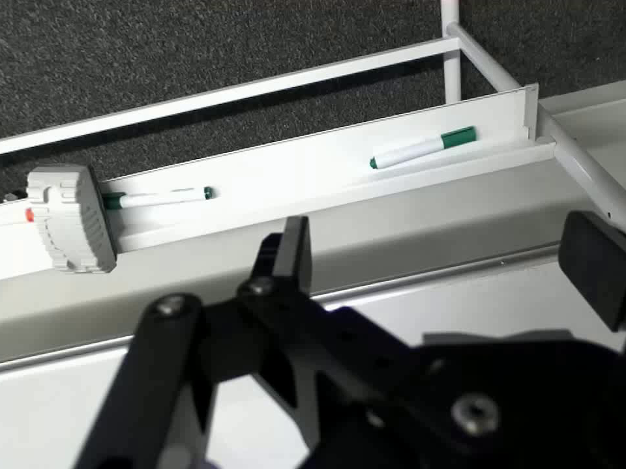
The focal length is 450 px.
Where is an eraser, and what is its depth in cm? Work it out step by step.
Pixel: (72, 218)
Edges: (55, 165), (82, 272)
Size in the image = √((82 − 55)² + (272 − 165)²) = 110 px
Real size ≈ 14.8 cm
Depth = focal length × real size ÷ size in the image = 450 × 14.8 ÷ 110 = 60.5 cm
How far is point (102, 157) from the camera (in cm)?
124.3
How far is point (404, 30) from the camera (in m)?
1.119
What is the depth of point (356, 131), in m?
0.550
